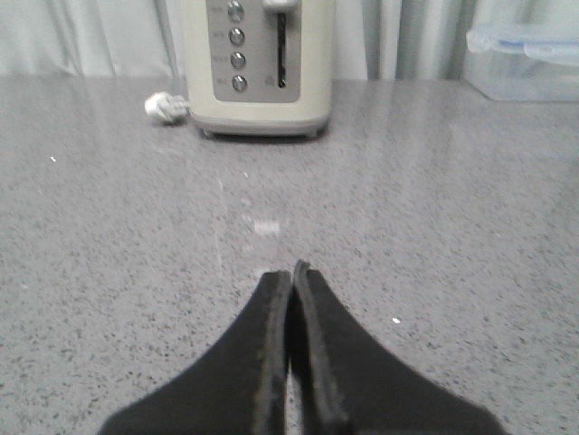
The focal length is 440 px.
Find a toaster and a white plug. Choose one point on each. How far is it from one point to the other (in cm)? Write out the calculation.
Toaster: pixel (258, 54), depth ~ 40.6 cm
White plug: pixel (166, 108), depth ~ 48.7 cm
Gap in the image plane ~ 11.2 cm
Depth gap = 48.7 - 40.6 = 8.1 cm
Total distance = sqrt(gap in the image plane**2 + depth gap**2) = sqrt(11.2**2 + 8.1**2) = 13.8 cm
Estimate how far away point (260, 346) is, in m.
0.080
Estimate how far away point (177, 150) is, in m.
0.445
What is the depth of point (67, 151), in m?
0.440
